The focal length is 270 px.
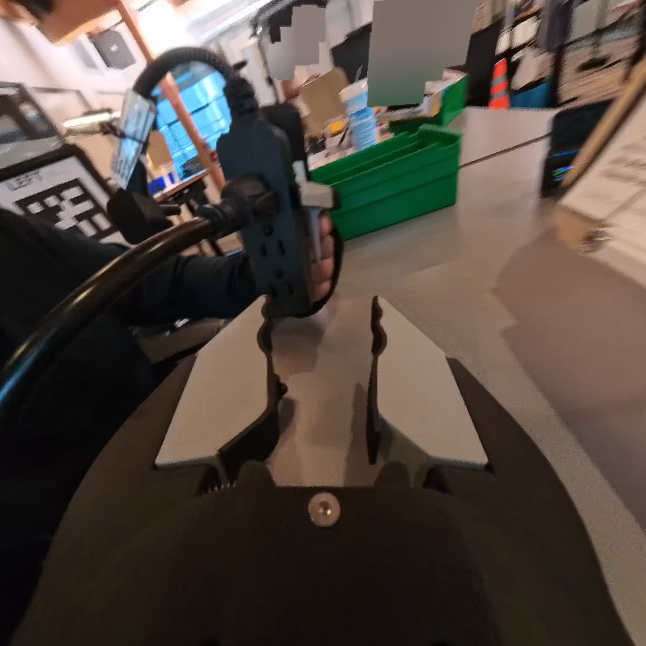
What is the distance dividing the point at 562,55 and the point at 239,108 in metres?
2.12

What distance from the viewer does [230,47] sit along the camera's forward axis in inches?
190.43

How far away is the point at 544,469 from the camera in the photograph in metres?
0.06

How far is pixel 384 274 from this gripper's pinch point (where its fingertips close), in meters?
0.24

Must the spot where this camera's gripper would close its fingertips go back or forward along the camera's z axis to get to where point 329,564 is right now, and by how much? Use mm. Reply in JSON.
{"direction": "back", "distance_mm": 110}

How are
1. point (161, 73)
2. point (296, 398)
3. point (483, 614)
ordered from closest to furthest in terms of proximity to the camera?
point (483, 614)
point (161, 73)
point (296, 398)

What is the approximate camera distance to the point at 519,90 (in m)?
3.29

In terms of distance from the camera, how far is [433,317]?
0.921 feet

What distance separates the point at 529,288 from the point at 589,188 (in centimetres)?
11.1

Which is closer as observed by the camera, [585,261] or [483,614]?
[483,614]

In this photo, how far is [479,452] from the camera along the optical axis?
6.3 cm

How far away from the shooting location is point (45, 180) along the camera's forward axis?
2.170 feet

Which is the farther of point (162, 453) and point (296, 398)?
point (296, 398)

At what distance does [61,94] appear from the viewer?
351.3 centimetres

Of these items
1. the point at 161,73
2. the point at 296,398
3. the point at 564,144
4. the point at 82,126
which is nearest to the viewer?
the point at 161,73

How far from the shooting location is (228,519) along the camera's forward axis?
0.158 ft

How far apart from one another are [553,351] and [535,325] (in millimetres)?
30

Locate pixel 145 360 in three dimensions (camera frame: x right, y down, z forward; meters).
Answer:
(-0.263, 0.056, 0.402)

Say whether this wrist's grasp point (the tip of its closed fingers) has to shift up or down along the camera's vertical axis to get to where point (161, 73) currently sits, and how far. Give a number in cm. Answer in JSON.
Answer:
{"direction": "up", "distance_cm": 12.2}

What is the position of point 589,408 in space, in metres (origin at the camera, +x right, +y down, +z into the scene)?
(0.171, 0.055, 0.174)

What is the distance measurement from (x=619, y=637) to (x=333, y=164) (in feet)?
2.24

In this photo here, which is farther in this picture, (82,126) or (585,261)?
(82,126)

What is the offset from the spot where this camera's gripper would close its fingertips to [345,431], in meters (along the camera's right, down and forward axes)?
(0.018, 0.102, 0.065)

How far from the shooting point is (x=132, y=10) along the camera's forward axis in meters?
3.40

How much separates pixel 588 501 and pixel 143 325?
55.4 centimetres

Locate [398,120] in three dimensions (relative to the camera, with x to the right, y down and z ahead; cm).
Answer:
(26.7, -71.7, 96.1)

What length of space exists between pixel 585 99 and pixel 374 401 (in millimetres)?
4718
